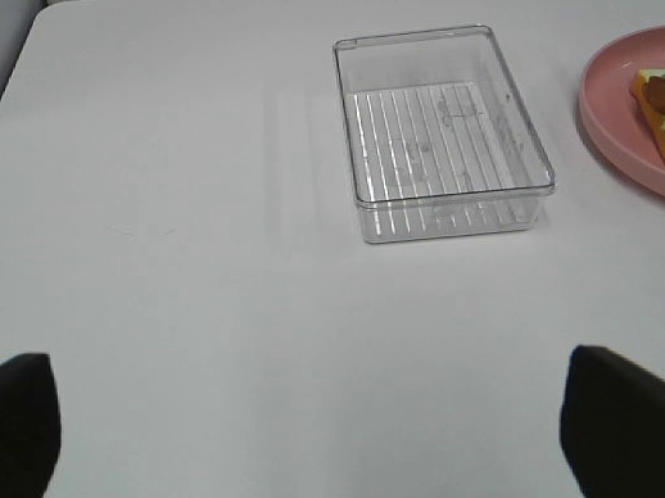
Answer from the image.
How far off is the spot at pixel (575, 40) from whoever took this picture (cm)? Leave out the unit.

59.4

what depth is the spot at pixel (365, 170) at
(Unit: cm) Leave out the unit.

50.1

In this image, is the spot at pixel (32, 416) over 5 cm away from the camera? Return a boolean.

True

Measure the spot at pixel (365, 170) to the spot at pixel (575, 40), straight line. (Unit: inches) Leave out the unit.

10.1

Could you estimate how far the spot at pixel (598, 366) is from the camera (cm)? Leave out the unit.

11.1

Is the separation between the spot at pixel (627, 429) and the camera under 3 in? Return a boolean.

False

